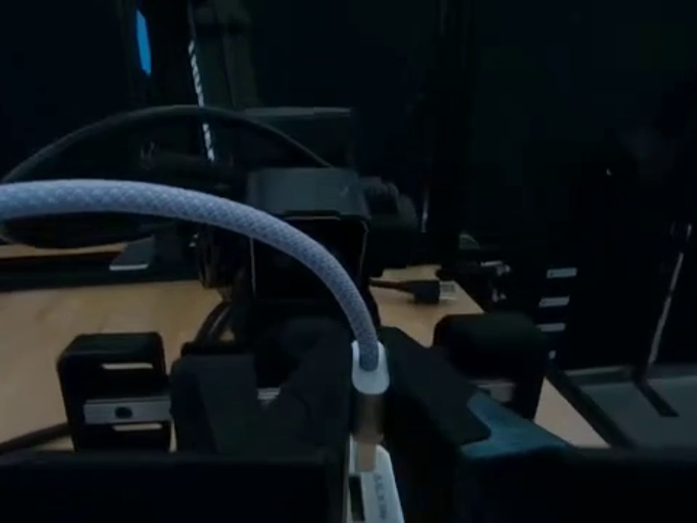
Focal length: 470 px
Taking depth into account, pixel (x=619, y=453) and the USB seen at (x=366, y=381) are 5 centimeters apart.
Between the USB seen at (x=366, y=381) and pixel (x=292, y=345), the one closer to the camera is the USB seen at (x=366, y=381).
The straight-line distance between pixel (x=301, y=47) and pixel (x=497, y=333) is 59 centimeters.
